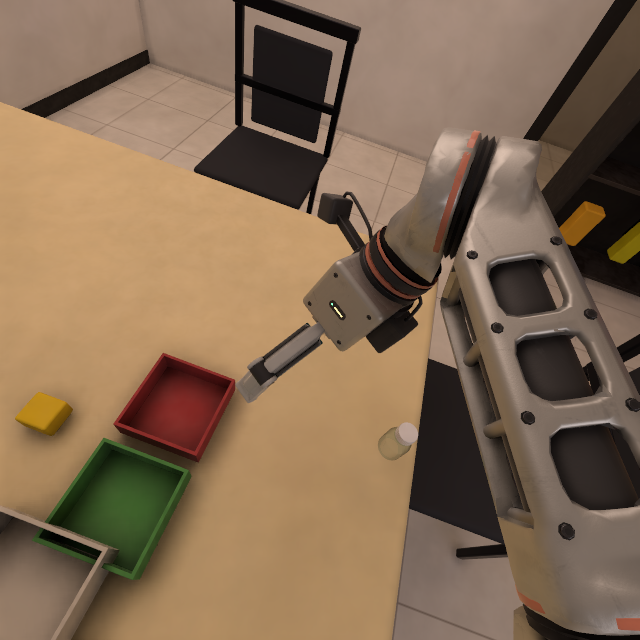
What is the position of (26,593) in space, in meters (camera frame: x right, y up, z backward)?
(-0.349, -0.325, -0.417)

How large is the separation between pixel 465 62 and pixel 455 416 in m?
2.345

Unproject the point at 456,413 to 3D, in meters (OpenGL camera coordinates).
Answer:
(0.386, -0.264, -0.992)

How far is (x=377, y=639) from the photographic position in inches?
18.01

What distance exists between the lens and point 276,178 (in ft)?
4.823

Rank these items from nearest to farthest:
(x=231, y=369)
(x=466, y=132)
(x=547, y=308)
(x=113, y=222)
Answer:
(x=547, y=308), (x=466, y=132), (x=231, y=369), (x=113, y=222)

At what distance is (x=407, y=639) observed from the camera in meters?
1.046

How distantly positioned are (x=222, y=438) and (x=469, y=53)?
2.701m

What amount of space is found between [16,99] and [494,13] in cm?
276.1

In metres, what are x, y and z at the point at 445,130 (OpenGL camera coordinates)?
(0.078, 0.118, -0.219)

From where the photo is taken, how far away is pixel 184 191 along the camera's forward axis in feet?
2.916

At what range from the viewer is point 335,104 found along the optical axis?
4.765ft

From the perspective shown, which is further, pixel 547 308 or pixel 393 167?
pixel 393 167

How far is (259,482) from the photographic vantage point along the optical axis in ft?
1.763

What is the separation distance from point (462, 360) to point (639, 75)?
2370mm

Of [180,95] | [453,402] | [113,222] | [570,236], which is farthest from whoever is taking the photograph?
[180,95]

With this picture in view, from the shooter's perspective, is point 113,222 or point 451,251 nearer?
point 451,251

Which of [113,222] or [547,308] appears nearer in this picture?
[547,308]

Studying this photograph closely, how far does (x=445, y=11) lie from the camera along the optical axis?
6.832 feet

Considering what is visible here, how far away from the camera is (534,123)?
7.768 ft

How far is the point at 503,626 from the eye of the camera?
1.110 m

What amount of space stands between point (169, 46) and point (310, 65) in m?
2.028

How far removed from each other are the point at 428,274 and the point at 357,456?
0.425 metres
